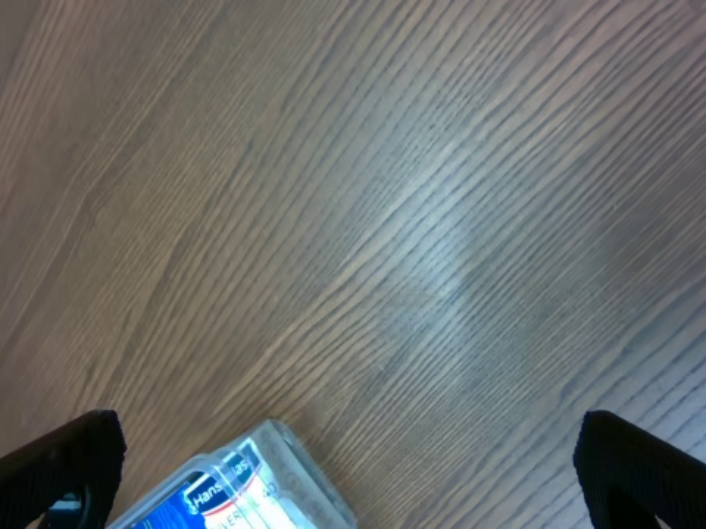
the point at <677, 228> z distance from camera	28.6 centimeters
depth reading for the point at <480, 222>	32.1 centimeters
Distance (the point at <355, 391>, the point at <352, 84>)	22.6 centimeters
